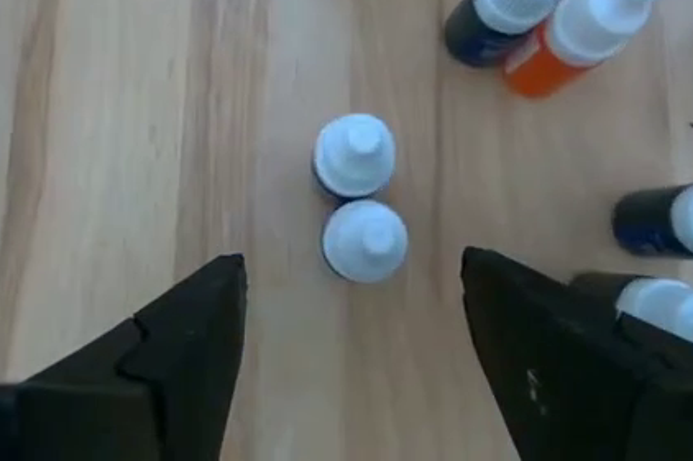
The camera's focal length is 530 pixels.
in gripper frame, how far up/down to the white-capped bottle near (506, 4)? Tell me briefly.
The gripper should go 5.0 centimetres up.

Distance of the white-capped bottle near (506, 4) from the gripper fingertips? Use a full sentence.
From the end effector fingertips to the white-capped bottle near (506, 4) it is 6.9 centimetres.

